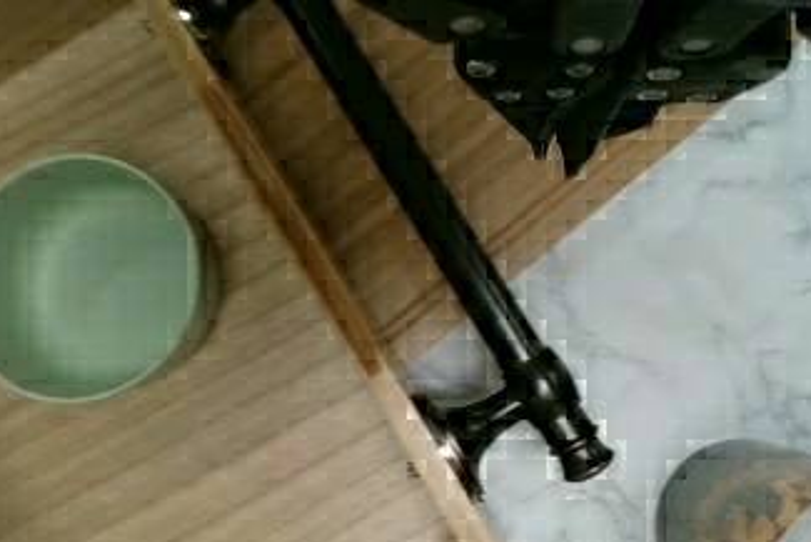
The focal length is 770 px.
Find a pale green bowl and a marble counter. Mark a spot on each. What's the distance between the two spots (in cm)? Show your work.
Pale green bowl: at (81, 273), depth: about 39.2 cm
Marble counter: at (767, 288), depth: about 41.8 cm
Offset in the image plane: about 36.0 cm
Depth offset = 41.8 - 39.2 = 2.6 cm
Straight-line distance = sqrt(offset in the image plane^2 + depth offset^2) = sqrt(36.0^2 + 2.6^2) = 36.1 cm
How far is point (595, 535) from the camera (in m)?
0.418
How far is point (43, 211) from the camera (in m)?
0.378
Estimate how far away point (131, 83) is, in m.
0.400
